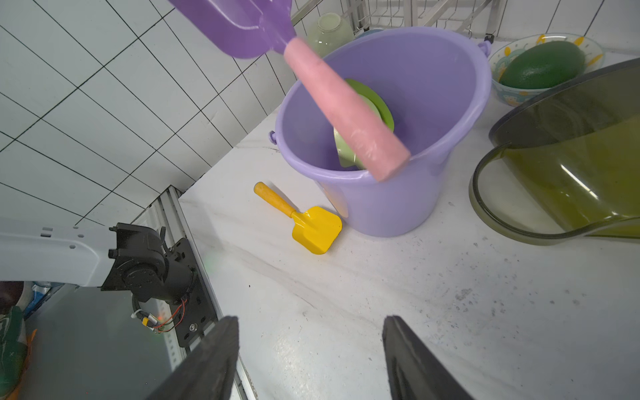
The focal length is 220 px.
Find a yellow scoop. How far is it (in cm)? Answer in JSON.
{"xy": [318, 225], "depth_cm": 37.8}
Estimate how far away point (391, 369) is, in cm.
8.8
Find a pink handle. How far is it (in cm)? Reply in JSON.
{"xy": [374, 143], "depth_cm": 15.9}
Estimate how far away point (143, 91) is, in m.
0.484
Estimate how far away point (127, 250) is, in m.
0.304
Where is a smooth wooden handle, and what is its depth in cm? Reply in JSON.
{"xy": [263, 190], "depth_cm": 43.4}
